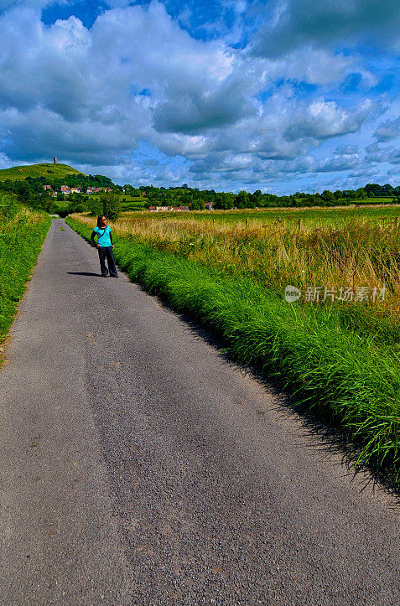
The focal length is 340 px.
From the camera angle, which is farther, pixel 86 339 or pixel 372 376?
pixel 86 339

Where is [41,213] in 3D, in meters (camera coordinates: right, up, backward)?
(-29.95, 17.00, -62.86)

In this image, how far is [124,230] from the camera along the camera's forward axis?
2250cm

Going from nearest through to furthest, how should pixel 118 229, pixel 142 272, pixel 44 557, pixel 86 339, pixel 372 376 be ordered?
pixel 44 557
pixel 372 376
pixel 86 339
pixel 142 272
pixel 118 229

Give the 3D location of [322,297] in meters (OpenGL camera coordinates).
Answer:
(2.19, 0.10, -6.08)

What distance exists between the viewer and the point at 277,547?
7.20 feet

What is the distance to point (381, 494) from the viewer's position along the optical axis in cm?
263

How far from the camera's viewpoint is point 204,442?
322cm

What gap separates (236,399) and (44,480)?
6.87 ft

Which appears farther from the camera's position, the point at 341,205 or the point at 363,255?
the point at 341,205

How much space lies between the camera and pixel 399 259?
7.57 meters

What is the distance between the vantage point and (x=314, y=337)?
4.27 m

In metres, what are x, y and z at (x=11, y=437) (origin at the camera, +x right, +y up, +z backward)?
(-1.85, -1.32, -3.33)

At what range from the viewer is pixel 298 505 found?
2.51 metres

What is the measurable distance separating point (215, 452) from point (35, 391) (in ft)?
8.03

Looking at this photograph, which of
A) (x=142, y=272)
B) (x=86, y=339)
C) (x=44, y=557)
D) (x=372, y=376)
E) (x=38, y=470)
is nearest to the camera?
(x=44, y=557)

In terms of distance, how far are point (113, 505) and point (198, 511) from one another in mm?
623

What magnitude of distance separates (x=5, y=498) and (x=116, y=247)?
47.8 feet

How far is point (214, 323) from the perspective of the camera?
615 cm

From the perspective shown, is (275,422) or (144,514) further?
(275,422)

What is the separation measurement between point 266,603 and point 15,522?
1.73 metres

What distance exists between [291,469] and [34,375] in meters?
3.49

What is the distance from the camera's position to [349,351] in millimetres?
3921
